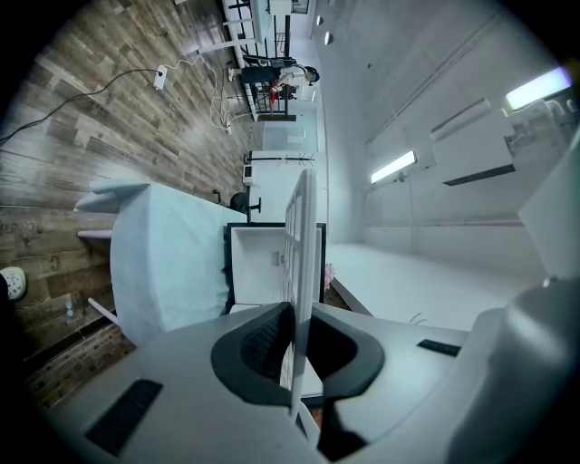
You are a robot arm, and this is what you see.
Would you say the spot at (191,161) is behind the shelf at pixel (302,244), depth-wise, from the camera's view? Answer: yes
